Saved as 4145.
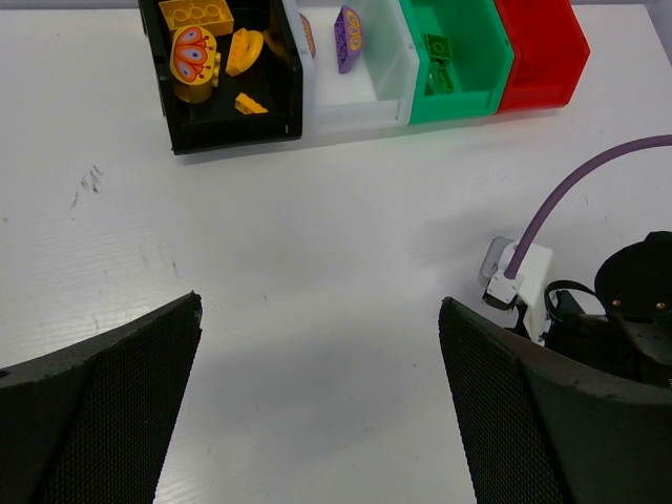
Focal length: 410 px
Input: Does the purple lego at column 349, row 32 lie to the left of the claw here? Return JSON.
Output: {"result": false}
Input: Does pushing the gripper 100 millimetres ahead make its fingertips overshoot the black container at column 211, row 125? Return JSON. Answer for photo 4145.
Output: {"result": false}
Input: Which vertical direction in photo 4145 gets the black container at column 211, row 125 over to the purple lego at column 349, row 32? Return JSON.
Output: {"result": "up"}
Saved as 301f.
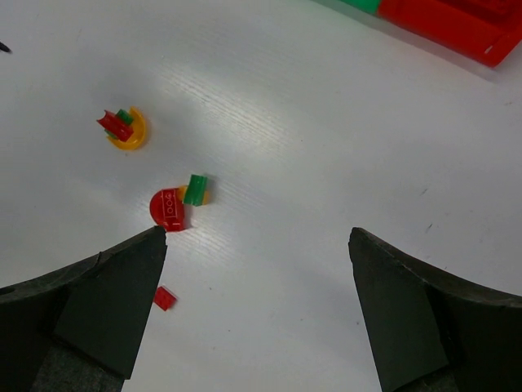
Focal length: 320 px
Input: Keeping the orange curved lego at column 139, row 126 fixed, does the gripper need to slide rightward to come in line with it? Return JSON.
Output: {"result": false}
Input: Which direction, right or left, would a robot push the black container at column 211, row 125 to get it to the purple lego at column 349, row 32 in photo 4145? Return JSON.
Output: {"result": "right"}
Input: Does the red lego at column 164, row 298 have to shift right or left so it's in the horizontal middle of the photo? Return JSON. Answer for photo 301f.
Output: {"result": "right"}
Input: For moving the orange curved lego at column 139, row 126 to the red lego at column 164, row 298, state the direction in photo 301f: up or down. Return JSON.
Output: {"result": "down"}
